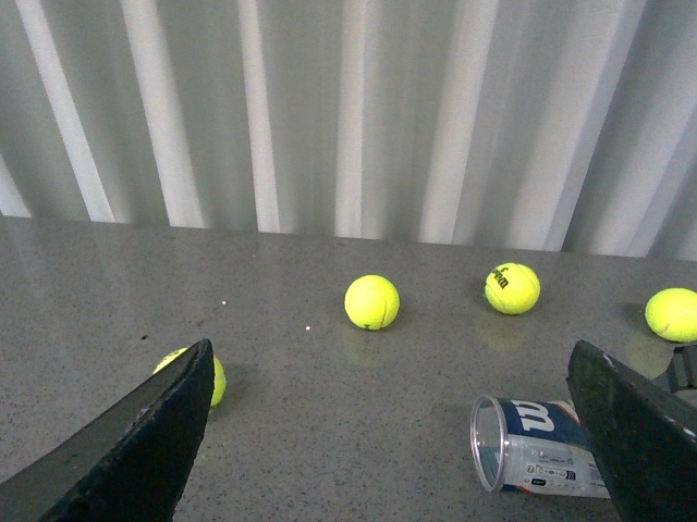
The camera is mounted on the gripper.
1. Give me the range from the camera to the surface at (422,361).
Depth: 50.3cm.
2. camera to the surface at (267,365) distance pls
Its depth is about 48.4cm.
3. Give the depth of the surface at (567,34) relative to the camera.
58.4cm or so.
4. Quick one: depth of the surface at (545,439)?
Around 32.5cm.
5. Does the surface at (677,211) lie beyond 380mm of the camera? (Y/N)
Y.
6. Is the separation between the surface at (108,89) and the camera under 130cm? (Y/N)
Y.
